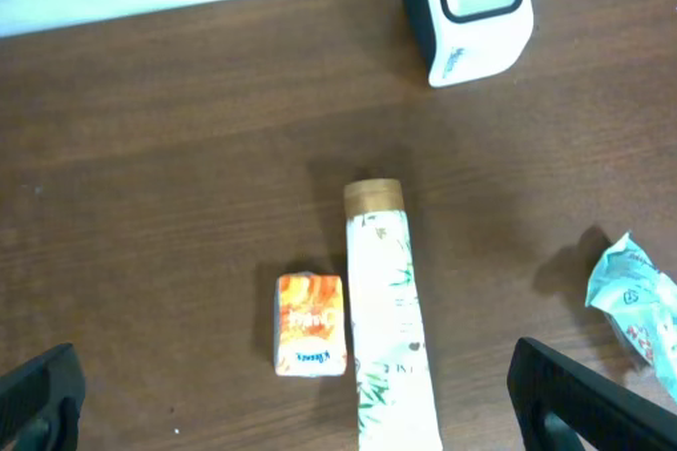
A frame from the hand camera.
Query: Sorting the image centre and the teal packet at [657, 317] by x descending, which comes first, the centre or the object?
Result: the object
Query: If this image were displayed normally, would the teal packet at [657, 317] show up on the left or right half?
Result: right
